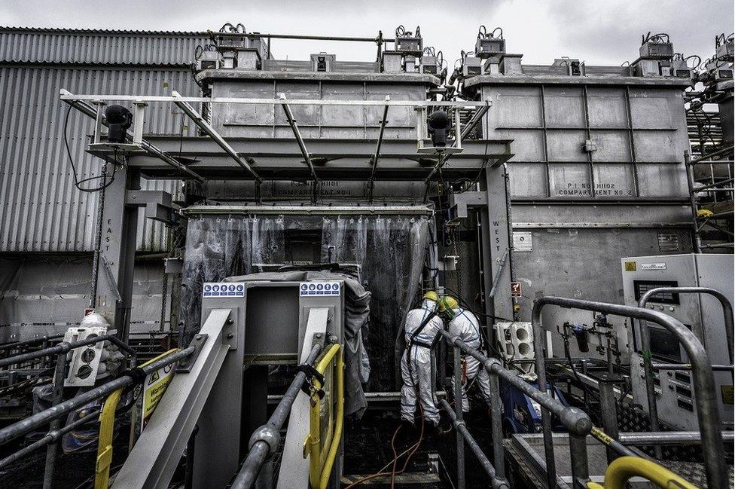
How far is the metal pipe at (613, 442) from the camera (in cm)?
181.4
